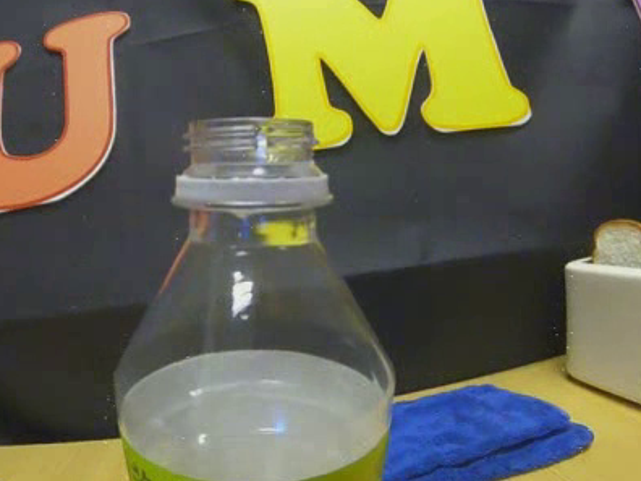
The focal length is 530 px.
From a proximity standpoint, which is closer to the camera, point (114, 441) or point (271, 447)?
point (271, 447)

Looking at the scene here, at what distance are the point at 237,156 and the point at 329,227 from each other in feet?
1.586

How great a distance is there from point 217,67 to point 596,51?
547 mm

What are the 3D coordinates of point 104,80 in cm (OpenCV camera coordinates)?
(-25.6, -23.1, 56.8)

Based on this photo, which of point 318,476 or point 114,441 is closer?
point 318,476

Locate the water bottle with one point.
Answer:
[256,429]

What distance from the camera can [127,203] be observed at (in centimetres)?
55.9

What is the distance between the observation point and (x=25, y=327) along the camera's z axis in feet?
1.745

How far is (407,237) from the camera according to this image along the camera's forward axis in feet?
1.925

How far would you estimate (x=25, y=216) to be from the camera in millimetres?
542

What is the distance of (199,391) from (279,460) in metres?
0.020

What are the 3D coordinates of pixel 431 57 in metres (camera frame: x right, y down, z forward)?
(0.143, -0.259, 0.600)

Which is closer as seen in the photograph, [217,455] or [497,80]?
[217,455]

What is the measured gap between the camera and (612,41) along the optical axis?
25.52 inches

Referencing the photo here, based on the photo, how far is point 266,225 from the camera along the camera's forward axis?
9.3 cm

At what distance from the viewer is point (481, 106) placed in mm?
605

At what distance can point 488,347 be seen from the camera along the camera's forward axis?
61.1cm

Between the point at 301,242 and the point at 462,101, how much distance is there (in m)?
0.571
